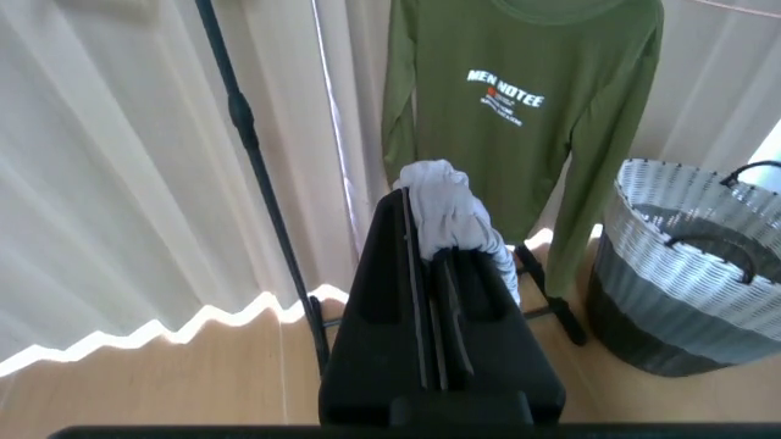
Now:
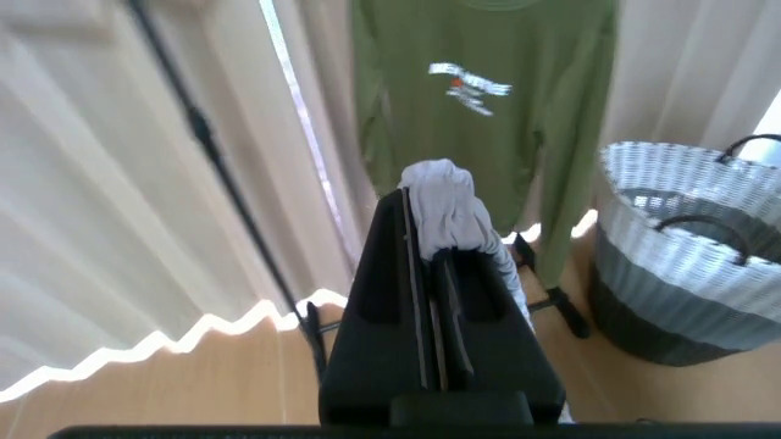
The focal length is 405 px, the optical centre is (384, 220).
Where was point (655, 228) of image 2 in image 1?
[666, 243]
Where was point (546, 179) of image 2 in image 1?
[568, 190]
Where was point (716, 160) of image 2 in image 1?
[721, 182]
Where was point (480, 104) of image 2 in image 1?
[511, 113]
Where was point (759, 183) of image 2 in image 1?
[759, 207]
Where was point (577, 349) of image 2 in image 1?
[574, 355]
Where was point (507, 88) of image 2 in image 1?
[539, 100]
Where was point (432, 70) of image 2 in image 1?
[469, 77]
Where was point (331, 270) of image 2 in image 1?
[337, 266]
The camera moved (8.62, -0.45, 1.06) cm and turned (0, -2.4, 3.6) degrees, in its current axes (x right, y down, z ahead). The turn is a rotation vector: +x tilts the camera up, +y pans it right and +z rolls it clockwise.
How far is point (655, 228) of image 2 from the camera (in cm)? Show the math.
In image 1: (666, 243)
Lens distortion: small
Corrected for the turn = (666, 243) rotated by (0, 2.4, -3.6) degrees = (693, 225)
Parallax in x = 693 − 655 = 38 px
Pixels from centre = 693 − 384 = 309 px
Depth = (focal length × move right − pixels from centre × move ahead) ÷ parallax = (405 × 8.62 − 309 × 1.06) ÷ 38 = (3491.1 − 327.54) ÷ 38 = 3163.56 ÷ 38 = 83.3 cm
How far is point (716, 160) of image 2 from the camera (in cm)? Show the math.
In image 1: (721, 182)
Lens distortion: small
Corrected for the turn = (721, 182) rotated by (0, 2.4, -3.6) degrees = (748, 158)
Parallax in x = 748 − 716 = 32 px
Pixels from centre = 748 − 384 = 364 px
Depth = (focal length × move right − pixels from centre × move ahead) ÷ parallax = (405 × 8.62 − 364 × 1.06) ÷ 32 = (3491.1 − 385.84) ÷ 32 = 3105.26 ÷ 32 = 97.0 cm
